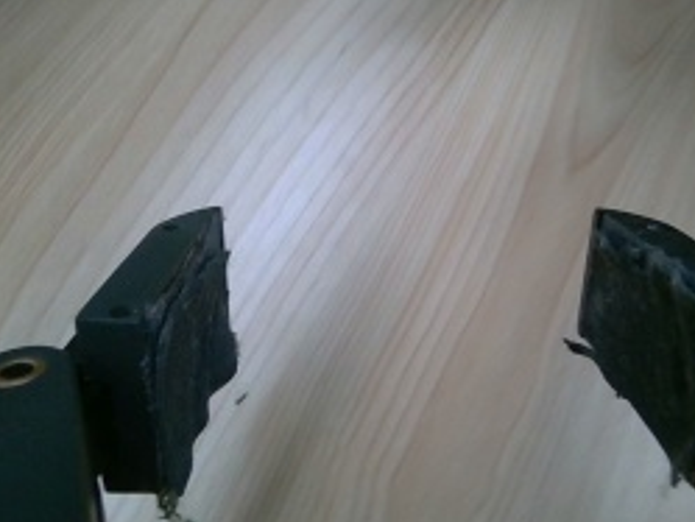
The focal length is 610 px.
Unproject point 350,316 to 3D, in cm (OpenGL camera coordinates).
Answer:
(0.1, -1.4, -15.7)

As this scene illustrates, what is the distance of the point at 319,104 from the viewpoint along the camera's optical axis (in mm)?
178

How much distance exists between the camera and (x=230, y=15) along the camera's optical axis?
0.187m

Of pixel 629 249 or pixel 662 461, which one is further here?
pixel 662 461

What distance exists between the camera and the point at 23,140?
169 millimetres

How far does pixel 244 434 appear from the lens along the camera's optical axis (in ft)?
0.479

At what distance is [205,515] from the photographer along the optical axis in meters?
0.140

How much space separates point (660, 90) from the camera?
187 mm

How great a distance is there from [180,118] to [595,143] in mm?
122

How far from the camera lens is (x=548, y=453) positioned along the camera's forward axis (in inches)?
5.84

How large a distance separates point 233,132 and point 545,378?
0.355 ft

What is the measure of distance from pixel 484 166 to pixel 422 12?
0.057 meters

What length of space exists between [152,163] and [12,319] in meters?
0.054

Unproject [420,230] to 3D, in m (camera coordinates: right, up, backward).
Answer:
(0.020, 0.009, -0.166)

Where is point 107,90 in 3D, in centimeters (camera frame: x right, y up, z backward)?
(-7.0, 5.0, -17.6)

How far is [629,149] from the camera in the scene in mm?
179

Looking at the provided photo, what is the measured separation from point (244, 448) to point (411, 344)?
0.158ft

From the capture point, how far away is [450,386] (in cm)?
15.3

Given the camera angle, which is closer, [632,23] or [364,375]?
[364,375]

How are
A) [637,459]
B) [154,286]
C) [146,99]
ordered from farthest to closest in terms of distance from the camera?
[146,99] → [637,459] → [154,286]

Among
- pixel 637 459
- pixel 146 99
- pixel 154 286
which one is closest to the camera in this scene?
pixel 154 286

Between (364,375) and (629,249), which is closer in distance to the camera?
(629,249)

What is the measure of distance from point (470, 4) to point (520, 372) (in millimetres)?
119
